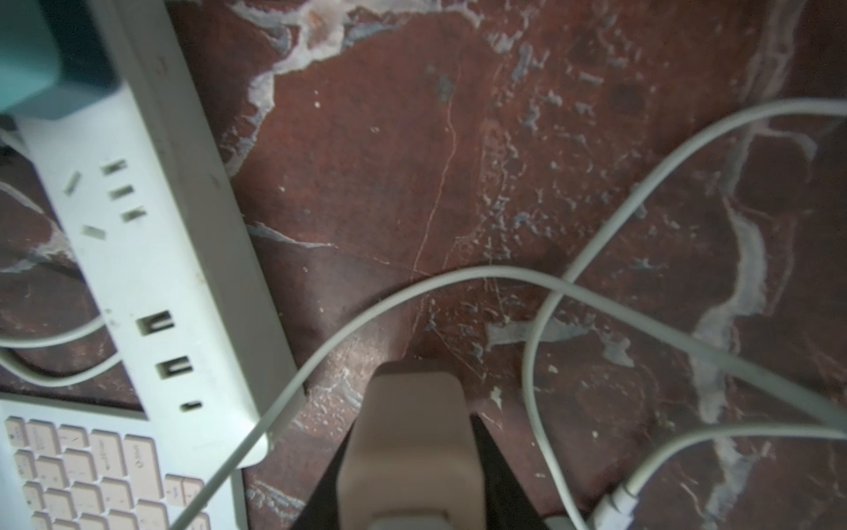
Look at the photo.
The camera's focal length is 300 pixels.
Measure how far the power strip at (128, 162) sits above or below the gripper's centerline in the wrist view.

Up: 7.4 cm.

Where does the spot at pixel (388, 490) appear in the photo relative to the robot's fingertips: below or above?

Below.

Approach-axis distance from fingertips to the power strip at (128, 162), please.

2.2 cm.

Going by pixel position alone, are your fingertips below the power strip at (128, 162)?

Yes.

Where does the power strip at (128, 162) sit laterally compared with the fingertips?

Left: 8.1 cm.

